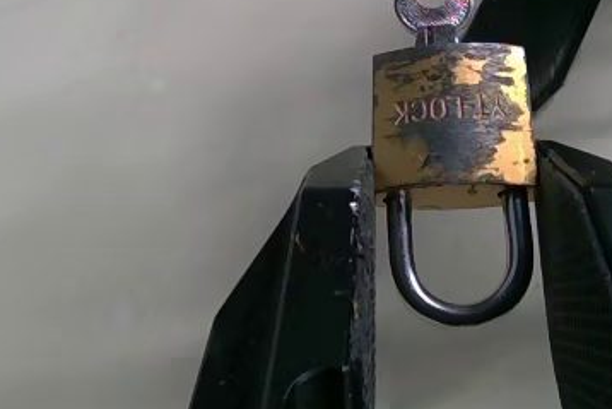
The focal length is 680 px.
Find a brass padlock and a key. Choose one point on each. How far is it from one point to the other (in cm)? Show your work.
Brass padlock: at (450, 117), depth ≈ 9.7 cm
Key: at (431, 7), depth ≈ 11.0 cm
Gap across the image ≈ 1.8 cm
Depth gap = 11.0 - 9.7 = 1.3 cm
Total distance = √(gap across the image² + depth gap²) = √(1.8² + 1.3²) = 2.2 cm
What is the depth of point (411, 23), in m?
0.111
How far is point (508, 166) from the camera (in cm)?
9.4
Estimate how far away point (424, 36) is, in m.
0.110
